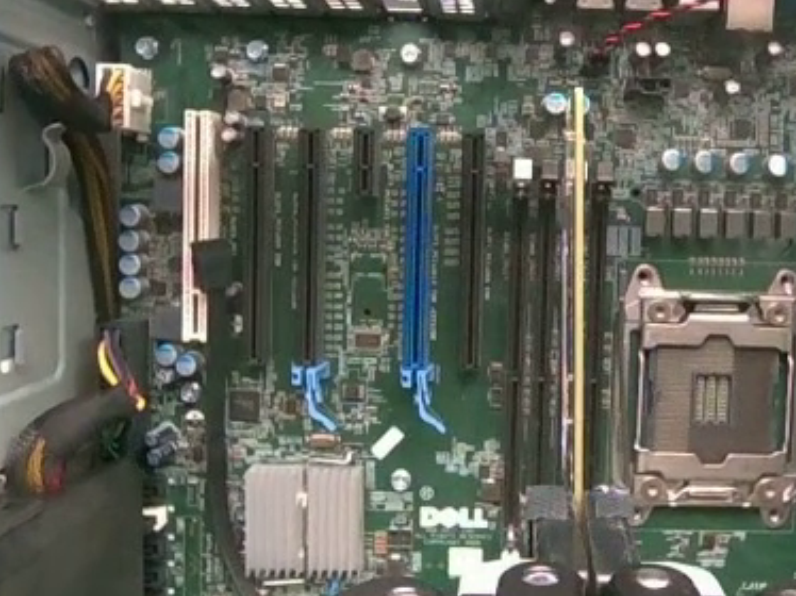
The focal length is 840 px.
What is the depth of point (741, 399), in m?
0.33
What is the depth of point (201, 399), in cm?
32.6
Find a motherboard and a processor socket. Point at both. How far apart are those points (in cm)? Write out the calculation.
Motherboard: pixel (358, 245), depth ~ 32.6 cm
Processor socket: pixel (714, 379), depth ~ 33.0 cm
Gap across the image ~ 14.8 cm
Depth gap = 33.0 - 32.6 = 0.4 cm
Total distance = sqrt(gap across the image**2 + depth gap**2) = sqrt(14.8**2 + 0.4**2) = 14.8 cm
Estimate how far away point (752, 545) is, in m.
0.34
